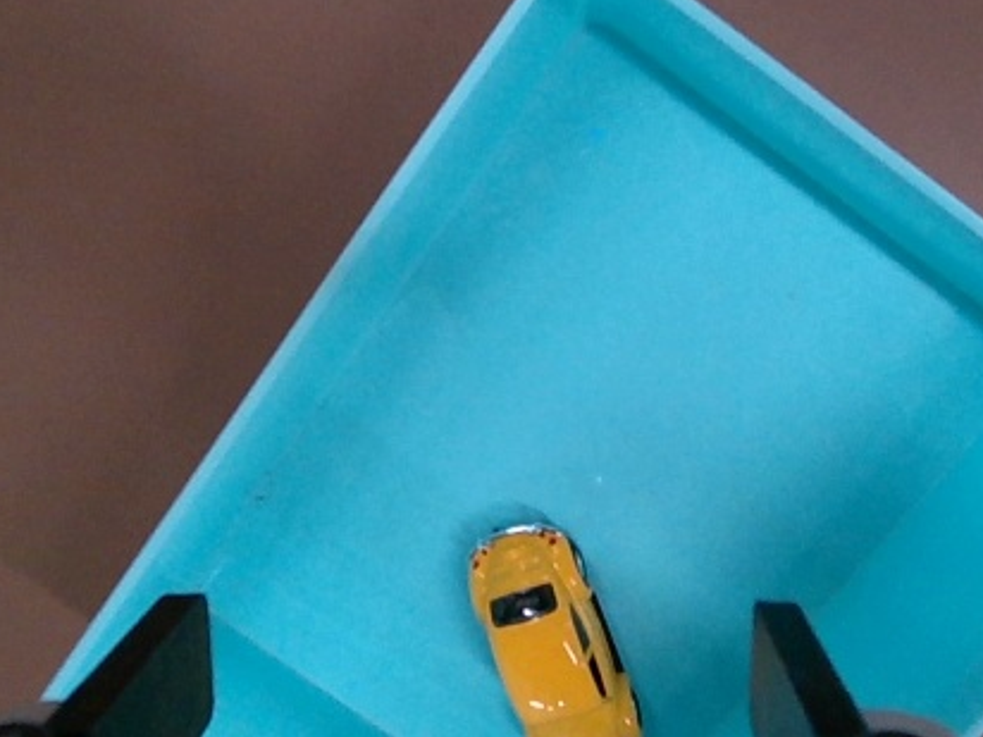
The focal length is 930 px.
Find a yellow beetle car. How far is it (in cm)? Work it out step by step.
Location: (530, 592)
Edges: (500, 667), (606, 626)
Size in pixels = √((606 - 500)² + (667 - 626)²) = 114 px
True size ≈ 4.6 cm
Depth = focal length × true size / size in pixels = 930 × 4.6 / 114 = 37.5 cm
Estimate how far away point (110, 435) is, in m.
0.389
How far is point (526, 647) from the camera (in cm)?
36.0
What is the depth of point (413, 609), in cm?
39.4
